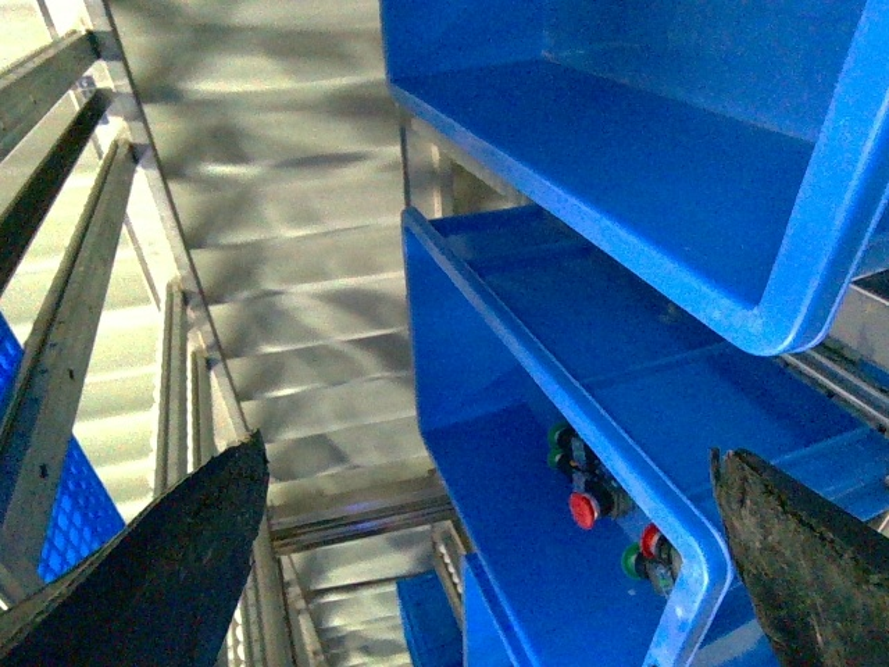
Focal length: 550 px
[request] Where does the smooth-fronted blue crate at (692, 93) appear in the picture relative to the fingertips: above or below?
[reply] Above.
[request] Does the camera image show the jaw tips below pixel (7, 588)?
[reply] No.
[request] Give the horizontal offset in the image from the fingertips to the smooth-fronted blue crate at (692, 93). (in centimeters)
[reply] 17.6 cm to the right.
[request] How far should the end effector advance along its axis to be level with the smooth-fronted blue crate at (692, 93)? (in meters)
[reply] 0.371 m.
